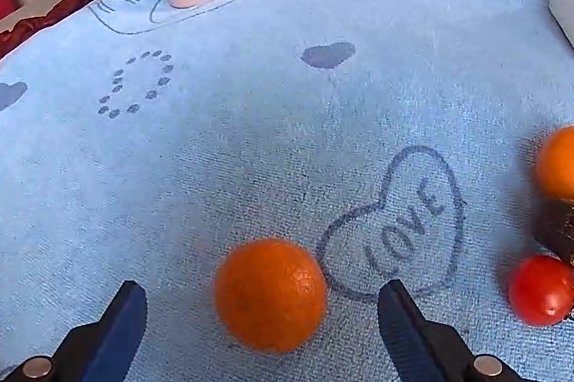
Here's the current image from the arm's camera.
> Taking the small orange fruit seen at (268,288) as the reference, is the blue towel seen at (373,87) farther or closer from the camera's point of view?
farther
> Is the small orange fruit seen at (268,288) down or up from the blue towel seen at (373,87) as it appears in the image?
down
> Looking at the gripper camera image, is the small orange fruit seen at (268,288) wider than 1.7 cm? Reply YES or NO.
YES
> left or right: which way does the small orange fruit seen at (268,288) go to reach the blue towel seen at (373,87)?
right
